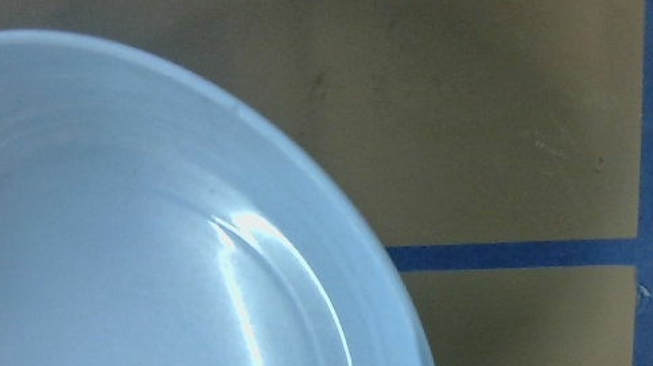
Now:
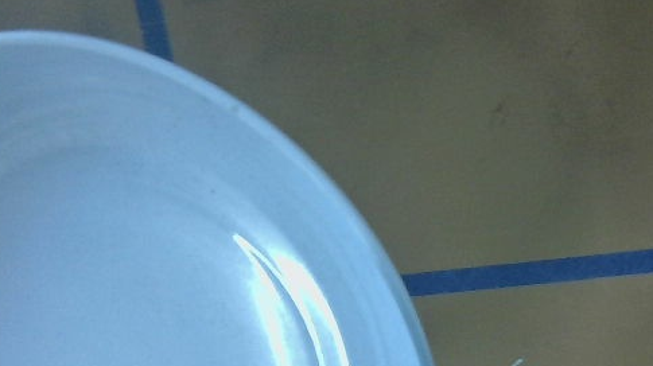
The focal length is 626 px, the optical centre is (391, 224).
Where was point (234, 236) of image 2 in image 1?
moved
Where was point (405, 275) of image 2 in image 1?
hidden
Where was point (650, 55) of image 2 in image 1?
[482, 31]
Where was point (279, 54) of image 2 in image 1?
[84, 4]
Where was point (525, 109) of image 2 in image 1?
[347, 82]
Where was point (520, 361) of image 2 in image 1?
hidden
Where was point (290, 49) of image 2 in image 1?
out of view
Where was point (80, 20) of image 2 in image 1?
out of view
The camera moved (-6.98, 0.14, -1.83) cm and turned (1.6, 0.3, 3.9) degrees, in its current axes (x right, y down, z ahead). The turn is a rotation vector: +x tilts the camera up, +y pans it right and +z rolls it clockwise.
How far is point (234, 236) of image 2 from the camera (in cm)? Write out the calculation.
In image 1: it moved, so can't triangulate
Estimated depth ≈ 18.1 cm
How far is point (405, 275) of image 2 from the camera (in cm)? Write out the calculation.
In image 1: hidden, so can't triangulate
Estimated depth ≈ 25.3 cm
